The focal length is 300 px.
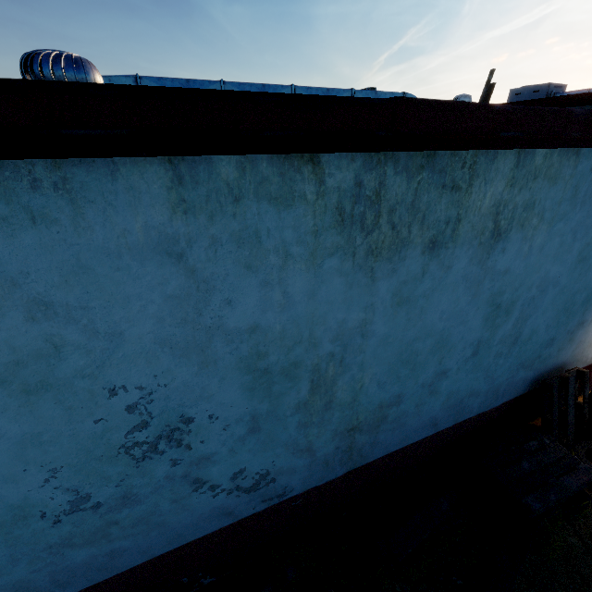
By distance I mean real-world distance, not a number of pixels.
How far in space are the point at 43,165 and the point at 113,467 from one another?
1904mm

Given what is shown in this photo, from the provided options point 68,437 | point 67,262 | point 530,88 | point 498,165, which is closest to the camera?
point 67,262

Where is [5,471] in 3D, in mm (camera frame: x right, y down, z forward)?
(-1711, 1031, 1741)

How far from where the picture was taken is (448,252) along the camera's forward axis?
243cm

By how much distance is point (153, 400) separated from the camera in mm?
1931

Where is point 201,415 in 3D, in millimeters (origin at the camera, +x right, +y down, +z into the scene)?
(-684, 865, 2137)

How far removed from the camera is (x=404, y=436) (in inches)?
135

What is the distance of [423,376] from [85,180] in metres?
3.14

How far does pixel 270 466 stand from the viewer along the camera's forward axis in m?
2.69

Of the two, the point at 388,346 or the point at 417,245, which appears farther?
the point at 388,346

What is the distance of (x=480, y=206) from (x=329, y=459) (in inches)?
107

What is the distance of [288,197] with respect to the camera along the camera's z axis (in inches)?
67.6

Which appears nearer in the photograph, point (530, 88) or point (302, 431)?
point (302, 431)

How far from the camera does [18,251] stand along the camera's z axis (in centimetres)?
134

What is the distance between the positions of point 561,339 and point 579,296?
660 millimetres

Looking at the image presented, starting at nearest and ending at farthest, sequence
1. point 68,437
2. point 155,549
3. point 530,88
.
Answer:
point 68,437
point 155,549
point 530,88

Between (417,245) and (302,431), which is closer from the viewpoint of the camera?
(417,245)

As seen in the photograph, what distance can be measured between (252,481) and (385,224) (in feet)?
8.14

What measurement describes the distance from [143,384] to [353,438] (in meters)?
2.14

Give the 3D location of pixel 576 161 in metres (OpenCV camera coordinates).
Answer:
(2.44, -1.17, 2.57)

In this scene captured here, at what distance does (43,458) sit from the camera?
5.91 ft

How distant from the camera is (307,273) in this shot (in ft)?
6.51

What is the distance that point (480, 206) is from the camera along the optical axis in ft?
7.72
